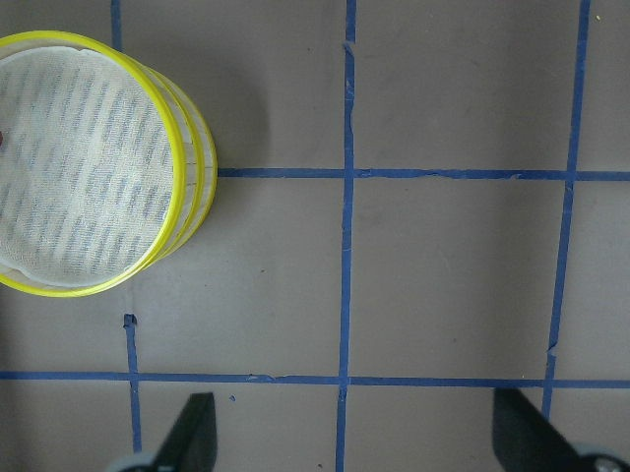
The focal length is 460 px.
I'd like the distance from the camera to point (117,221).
Its depth is about 41.6 cm.
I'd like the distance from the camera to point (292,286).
Its depth is about 51.2 cm.
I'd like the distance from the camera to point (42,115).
Its depth is about 40.3 cm.
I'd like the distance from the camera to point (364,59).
Its depth is about 47.2 cm.
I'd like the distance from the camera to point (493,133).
Its depth is about 48.1 cm.
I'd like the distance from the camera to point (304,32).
Its depth is about 46.8 cm.
